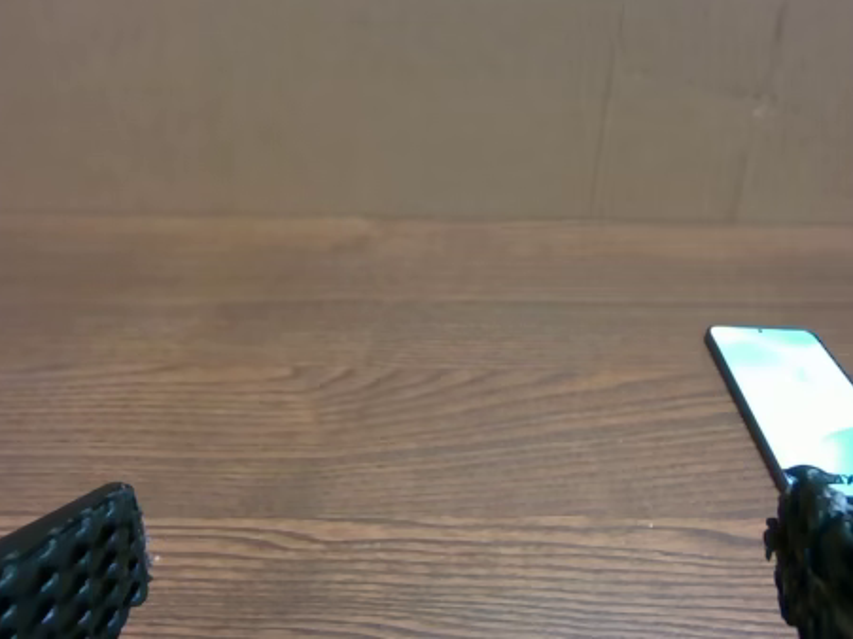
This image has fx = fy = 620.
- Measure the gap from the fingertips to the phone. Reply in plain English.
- Distance from the fingertips to the phone: 33.4 centimetres.
